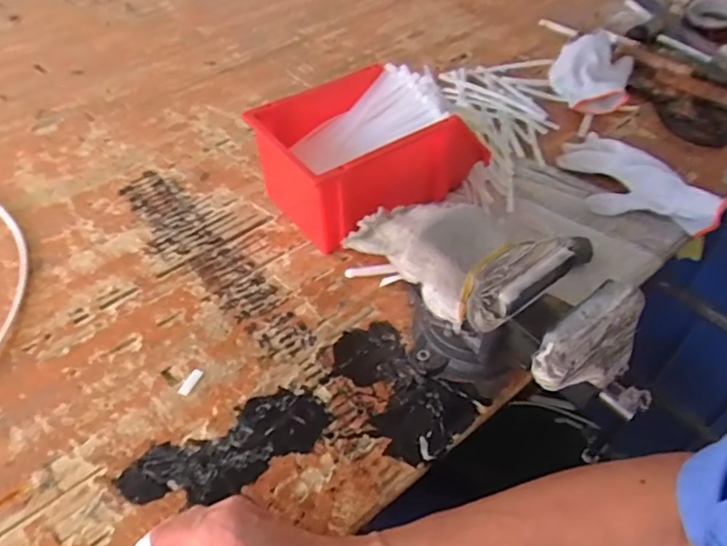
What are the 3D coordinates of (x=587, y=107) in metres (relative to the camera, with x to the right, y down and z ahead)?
(0.323, -0.238, 0.837)

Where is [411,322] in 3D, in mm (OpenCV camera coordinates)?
(48, 49, 575)

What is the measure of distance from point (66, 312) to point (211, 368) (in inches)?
6.82

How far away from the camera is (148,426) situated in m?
0.501

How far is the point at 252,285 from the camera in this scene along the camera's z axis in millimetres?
613

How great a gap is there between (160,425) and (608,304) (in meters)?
0.382

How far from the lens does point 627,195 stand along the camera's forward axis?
695 mm

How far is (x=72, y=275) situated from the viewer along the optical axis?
0.623 meters

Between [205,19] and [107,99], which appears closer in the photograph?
[107,99]

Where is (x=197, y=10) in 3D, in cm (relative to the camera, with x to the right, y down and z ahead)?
(-31.8, -50.2, 111.1)

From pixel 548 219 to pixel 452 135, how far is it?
0.155 meters

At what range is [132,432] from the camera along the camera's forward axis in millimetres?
499

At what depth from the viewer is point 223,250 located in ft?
2.135

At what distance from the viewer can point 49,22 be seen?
107.6cm

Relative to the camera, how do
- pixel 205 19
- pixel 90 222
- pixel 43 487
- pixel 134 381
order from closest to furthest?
pixel 43 487 < pixel 134 381 < pixel 90 222 < pixel 205 19

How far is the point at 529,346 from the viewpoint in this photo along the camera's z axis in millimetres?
488

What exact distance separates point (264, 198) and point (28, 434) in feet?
1.162

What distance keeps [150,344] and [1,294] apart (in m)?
0.183

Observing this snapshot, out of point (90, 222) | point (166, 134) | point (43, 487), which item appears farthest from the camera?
point (166, 134)

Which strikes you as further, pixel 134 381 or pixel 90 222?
pixel 90 222

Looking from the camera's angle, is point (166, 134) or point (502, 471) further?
point (166, 134)

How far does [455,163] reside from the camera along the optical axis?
68.5 centimetres

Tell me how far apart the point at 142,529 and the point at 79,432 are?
111 millimetres
